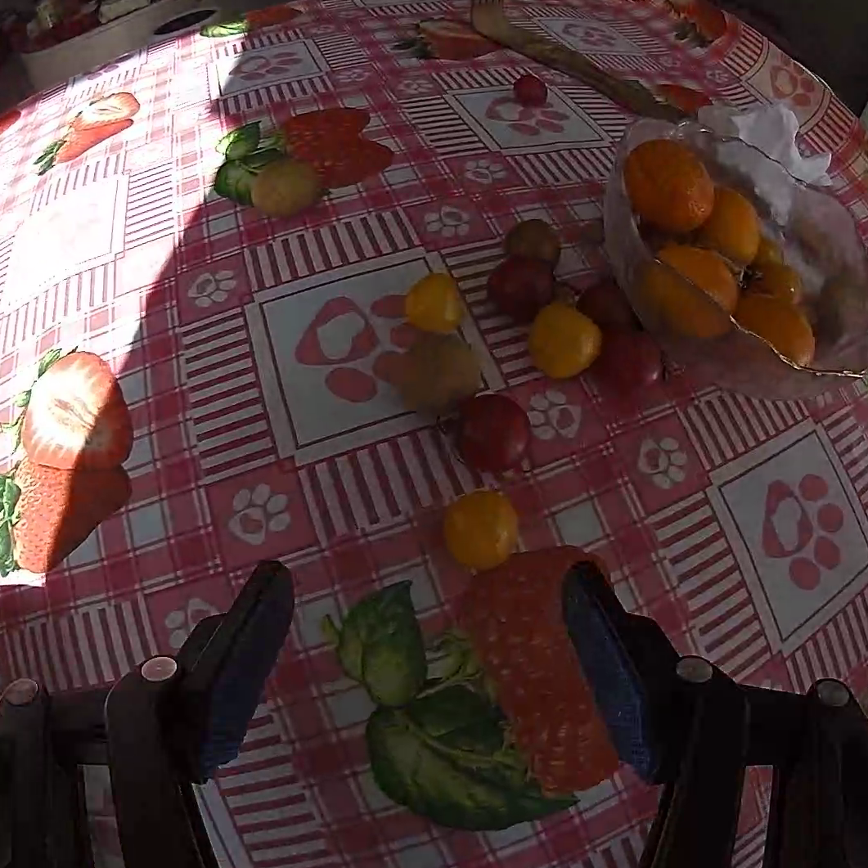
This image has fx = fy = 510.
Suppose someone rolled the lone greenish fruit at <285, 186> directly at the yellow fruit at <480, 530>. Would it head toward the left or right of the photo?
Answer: Right.
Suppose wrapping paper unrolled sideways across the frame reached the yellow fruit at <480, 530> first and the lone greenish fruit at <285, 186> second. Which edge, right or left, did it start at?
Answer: Right.
